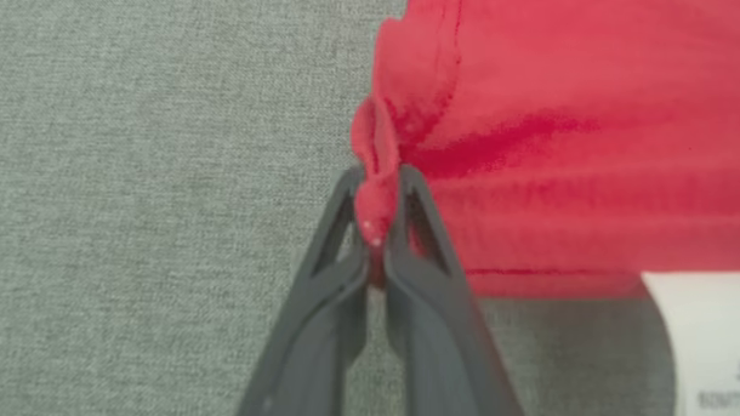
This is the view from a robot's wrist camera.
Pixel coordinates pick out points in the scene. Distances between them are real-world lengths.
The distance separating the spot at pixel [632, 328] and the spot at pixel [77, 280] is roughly 13.3 cm.
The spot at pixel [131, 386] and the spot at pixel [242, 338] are 2.6 cm apart.
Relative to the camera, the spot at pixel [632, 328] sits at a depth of 13.5 cm.
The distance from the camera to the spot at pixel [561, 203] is 13.7 cm.
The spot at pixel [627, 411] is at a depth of 13.0 cm.
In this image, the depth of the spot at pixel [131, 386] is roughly 13.6 cm.
